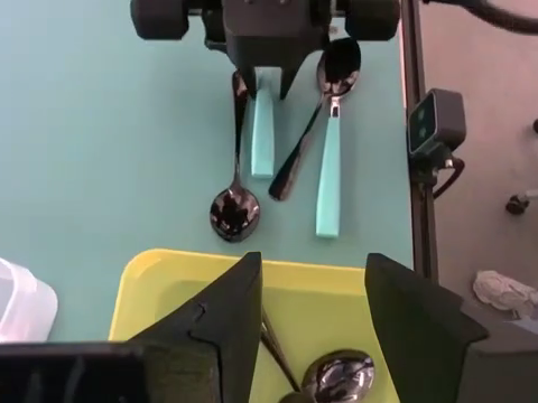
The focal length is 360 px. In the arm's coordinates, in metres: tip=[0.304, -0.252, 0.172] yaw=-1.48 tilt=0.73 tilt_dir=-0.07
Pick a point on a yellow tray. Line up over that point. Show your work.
Yellow tray: pixel (314, 294)
Where the gripper would land: (265, 315)
Offset right in the image: about 0.038 m
Offset up in the image: about 0.016 m
Image right, in the arm's axes = (cos(yaw), sin(yaw)) = (cos(-1.48), sin(-1.48)) = (0.091, -0.996)
Image up, in the arm's axes = (-sin(yaw), cos(yaw)) = (0.996, 0.091)
Move = offset right * image right + offset up * image up = 0.038 * (0.091, -0.996) + 0.016 * (0.996, 0.091) = (0.019, -0.036) m
Goal = tip + move = (0.304, -0.252) + (0.019, -0.036) = (0.323, -0.288) m
Length of the move = sqrt(0.019^2 + (-0.036)^2) = 0.041 m
Lined up before moving (within 0.02 m)? 0.041 >= 0.02, so no
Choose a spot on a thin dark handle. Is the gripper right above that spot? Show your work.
Thin dark handle: pixel (284, 180)
Where the gripper would land: (265, 315)
Offset right in the image: about 0.014 m
Offset up in the image: about 0.109 m
Image right, in the arm's axes = (cos(yaw), sin(yaw)) = (cos(-1.48), sin(-1.48)) = (0.091, -0.996)
Image up, in the arm's axes = (-sin(yaw), cos(yaw)) = (0.996, 0.091)
Move = offset right * image right + offset up * image up = 0.014 * (0.091, -0.996) + 0.109 * (0.996, 0.091) = (0.110, -0.004) m
Goal = tip + move = (0.304, -0.252) + (0.110, -0.004) = (0.414, -0.256) m
Length of the move = sqrt(0.110^2 + (-0.004)^2) = 0.110 m
Lined up (within 0.02 m)? 0.110 >= 0.02, so no
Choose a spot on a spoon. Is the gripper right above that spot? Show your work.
Spoon: pixel (237, 206)
Where the gripper would land: (265, 315)
Offset right in the image: about -0.025 m
Offset up in the image: about 0.083 m
Image right, in the arm's axes = (cos(yaw), sin(yaw)) = (cos(-1.48), sin(-1.48)) = (0.091, -0.996)
Image up, in the arm's axes = (-sin(yaw), cos(yaw)) = (0.996, 0.091)
Move = offset right * image right + offset up * image up = -0.025 * (0.091, -0.996) + 0.083 * (0.996, 0.091) = (0.080, 0.032) m
Goal = tip + move = (0.304, -0.252) + (0.080, 0.032) = (0.384, -0.220) m
Length of the move = sqrt(0.080^2 + 0.032^2) = 0.086 m
Lined up (within 0.02 m)? 0.086 >= 0.02, so no
